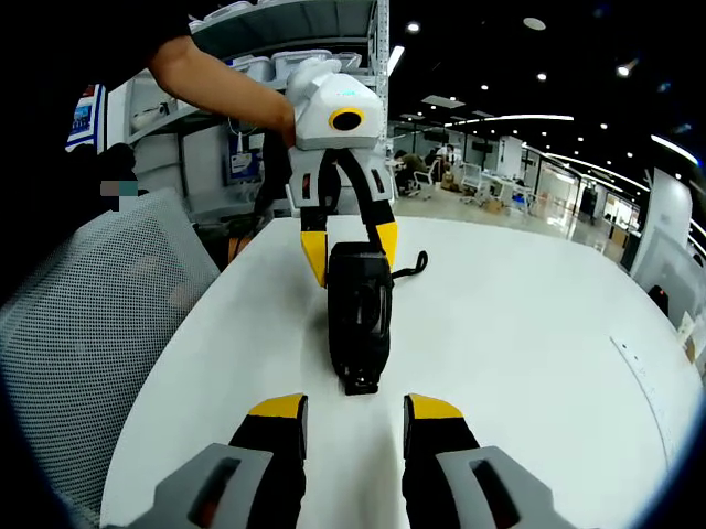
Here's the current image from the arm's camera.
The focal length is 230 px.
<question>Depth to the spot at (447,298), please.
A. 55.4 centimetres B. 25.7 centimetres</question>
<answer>B</answer>
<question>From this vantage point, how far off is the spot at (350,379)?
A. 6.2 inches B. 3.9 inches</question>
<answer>A</answer>
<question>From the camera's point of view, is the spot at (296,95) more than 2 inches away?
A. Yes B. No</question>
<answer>A</answer>
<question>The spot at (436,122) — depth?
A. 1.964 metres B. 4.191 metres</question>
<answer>B</answer>
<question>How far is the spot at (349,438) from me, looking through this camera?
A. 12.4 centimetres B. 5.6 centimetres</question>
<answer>A</answer>
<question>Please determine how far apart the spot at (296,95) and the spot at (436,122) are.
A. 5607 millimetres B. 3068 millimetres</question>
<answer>A</answer>
